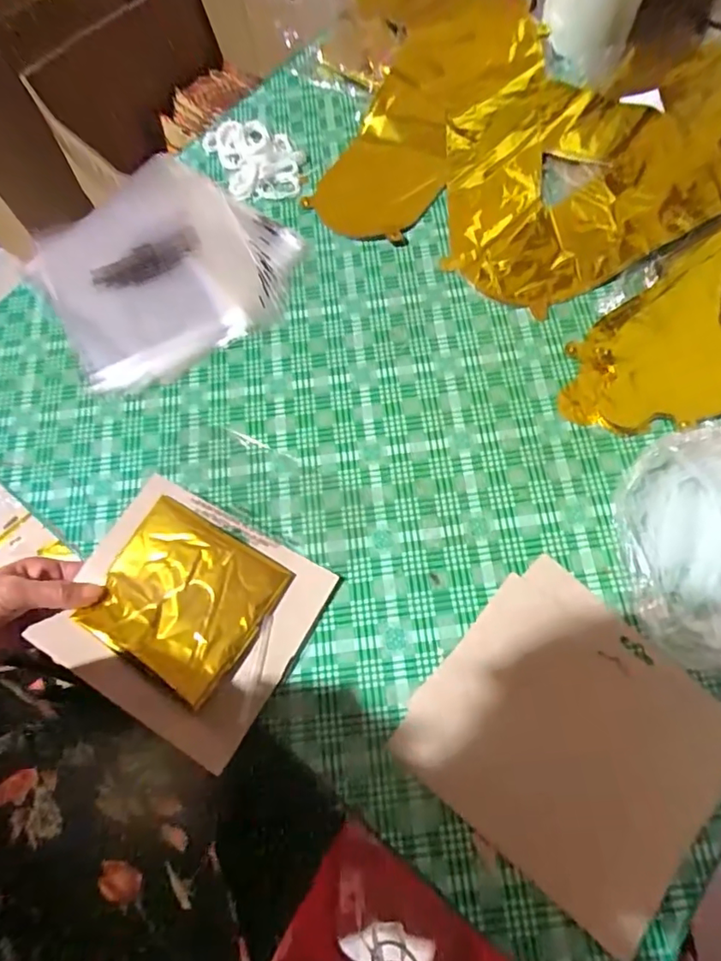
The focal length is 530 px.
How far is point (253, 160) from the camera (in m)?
0.587
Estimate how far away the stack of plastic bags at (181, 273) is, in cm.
55.4
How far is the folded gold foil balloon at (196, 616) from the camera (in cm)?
42.2
